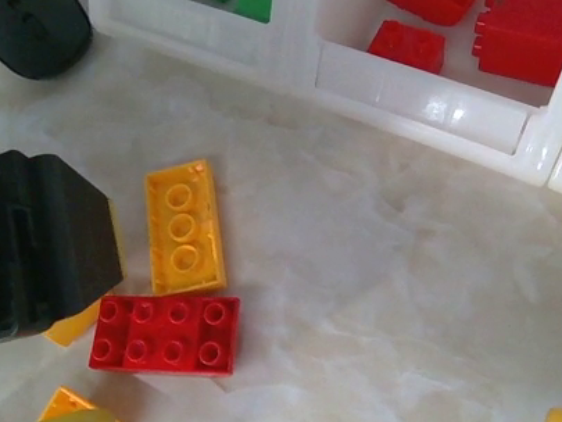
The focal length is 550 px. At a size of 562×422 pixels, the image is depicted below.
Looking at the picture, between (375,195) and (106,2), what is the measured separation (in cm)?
16.9

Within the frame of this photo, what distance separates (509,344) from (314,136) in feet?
0.439

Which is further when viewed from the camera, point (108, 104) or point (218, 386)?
point (108, 104)

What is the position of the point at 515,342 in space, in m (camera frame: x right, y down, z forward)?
(0.096, 0.054, 0.213)

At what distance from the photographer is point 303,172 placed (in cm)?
26.8

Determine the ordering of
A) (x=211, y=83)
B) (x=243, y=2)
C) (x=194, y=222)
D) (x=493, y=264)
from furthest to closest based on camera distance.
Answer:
1. (x=211, y=83)
2. (x=243, y=2)
3. (x=194, y=222)
4. (x=493, y=264)

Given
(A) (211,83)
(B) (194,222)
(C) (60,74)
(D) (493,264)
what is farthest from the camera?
(C) (60,74)

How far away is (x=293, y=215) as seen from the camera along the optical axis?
26.0 cm

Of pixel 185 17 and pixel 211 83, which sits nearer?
pixel 185 17

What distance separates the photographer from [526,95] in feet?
0.824

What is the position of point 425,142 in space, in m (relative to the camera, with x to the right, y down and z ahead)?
(0.061, -0.029, 0.227)

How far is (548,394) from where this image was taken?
0.665ft

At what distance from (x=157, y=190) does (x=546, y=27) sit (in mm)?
192

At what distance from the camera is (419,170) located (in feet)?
0.831

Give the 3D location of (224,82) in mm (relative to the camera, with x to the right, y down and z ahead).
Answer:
(-30, -69, 302)

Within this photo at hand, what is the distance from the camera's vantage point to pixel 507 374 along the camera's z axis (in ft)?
0.688

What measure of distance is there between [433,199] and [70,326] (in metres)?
0.175

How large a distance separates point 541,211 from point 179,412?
0.593 ft

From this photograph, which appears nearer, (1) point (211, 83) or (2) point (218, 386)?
(2) point (218, 386)

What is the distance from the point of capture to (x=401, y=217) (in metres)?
0.247

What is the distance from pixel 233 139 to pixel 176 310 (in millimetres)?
96

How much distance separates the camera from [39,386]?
0.847 ft

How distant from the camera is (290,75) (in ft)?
0.809
